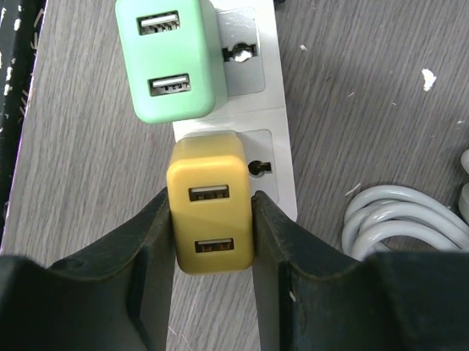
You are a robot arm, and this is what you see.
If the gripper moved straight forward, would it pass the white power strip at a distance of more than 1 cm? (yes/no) Yes.
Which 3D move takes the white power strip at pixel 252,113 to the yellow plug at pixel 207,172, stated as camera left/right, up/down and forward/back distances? 1.7 cm to the left; 2.2 cm down; 3.9 cm back.
